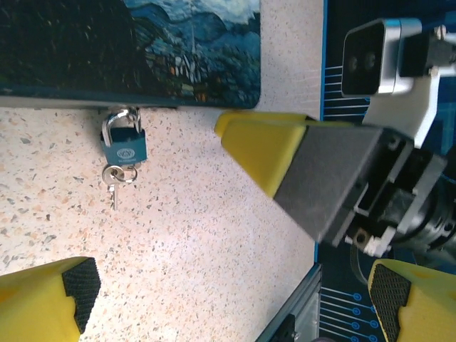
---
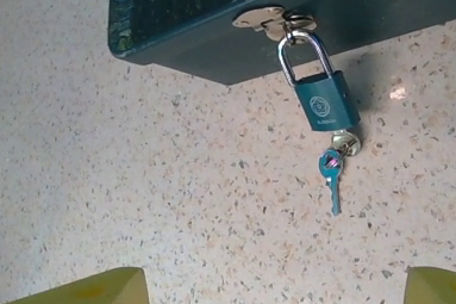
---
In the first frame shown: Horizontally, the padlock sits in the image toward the left.
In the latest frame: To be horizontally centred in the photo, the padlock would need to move left.
